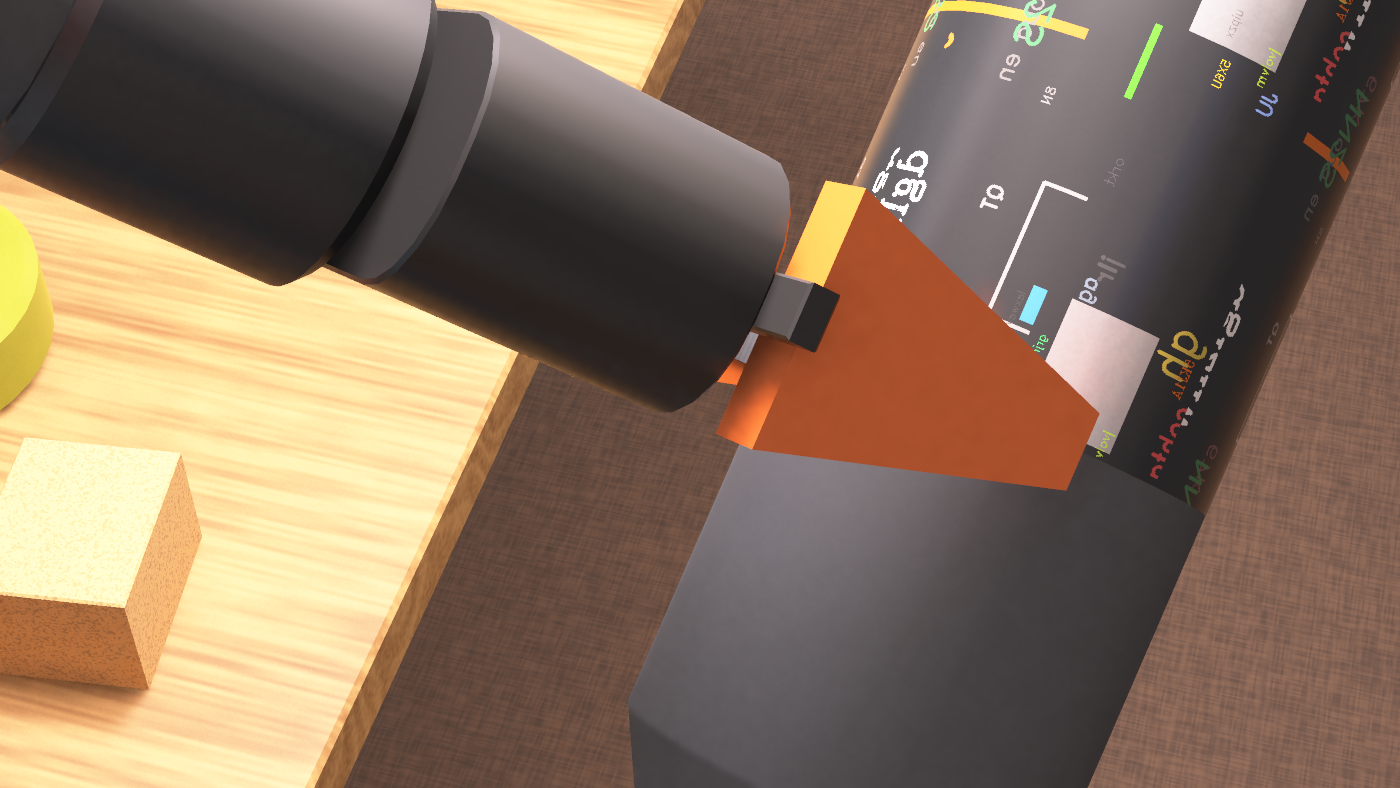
* **Distance (the box at [92, 560], the spot at [93, 543]):** 0.7 centimetres
* **the box at [92, 560] z distance from camera:** 73.7 centimetres
* **estimated depth of the spot at [164, 466]:** 76.3 centimetres
* **Euclidean distance the spot at [67, 452] to the spot at [164, 466]:** 3.3 centimetres
